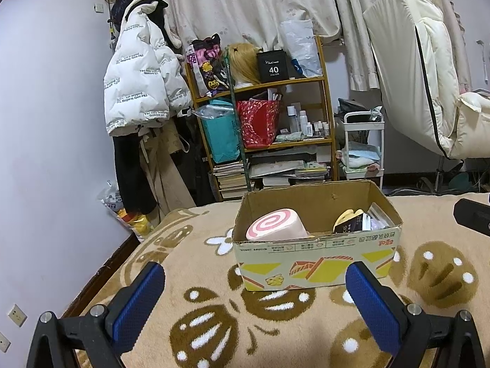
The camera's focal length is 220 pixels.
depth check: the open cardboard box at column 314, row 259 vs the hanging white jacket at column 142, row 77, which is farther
hanging white jacket

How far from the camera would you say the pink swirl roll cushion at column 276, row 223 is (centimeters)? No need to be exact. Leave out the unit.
29

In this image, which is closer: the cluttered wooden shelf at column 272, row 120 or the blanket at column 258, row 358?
blanket

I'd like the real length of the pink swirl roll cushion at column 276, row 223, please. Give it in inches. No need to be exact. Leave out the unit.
3

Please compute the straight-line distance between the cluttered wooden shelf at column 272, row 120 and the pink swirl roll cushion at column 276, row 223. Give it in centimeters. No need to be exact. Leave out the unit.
88

